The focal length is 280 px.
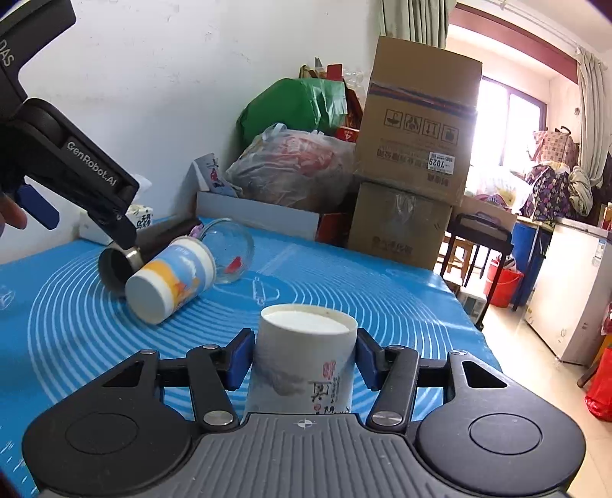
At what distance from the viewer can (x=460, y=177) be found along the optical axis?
1.717 feet

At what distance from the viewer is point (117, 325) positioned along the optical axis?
220 mm

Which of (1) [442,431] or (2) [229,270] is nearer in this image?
(1) [442,431]

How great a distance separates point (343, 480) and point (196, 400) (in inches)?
1.66

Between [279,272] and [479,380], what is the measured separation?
371 mm

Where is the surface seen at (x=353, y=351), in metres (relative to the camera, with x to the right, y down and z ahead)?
(0.020, 0.036, 0.118)

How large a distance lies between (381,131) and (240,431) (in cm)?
62.0

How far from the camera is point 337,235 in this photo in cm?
76.2

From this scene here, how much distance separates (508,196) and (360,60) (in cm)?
194.4

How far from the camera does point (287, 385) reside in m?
0.108

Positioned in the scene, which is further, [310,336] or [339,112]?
[339,112]

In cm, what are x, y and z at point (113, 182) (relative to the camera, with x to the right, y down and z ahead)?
(-9.2, -4.1, 10.9)

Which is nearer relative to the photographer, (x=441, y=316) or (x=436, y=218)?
(x=441, y=316)

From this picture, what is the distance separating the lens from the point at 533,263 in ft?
5.758

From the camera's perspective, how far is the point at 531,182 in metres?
1.718

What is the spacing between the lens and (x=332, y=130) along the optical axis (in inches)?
38.45

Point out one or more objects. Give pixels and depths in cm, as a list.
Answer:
- white printed paper cup (302, 368): 10.7 cm
- tabletop (383, 291): 43.8 cm

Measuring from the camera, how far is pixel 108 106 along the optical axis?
37.2 cm
